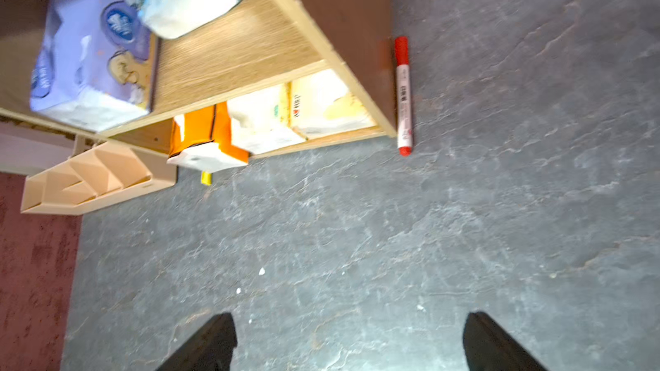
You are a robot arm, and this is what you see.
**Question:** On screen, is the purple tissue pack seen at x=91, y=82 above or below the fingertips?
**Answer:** above

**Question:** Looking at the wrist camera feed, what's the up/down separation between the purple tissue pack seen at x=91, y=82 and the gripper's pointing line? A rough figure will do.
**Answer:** 5 centimeters up

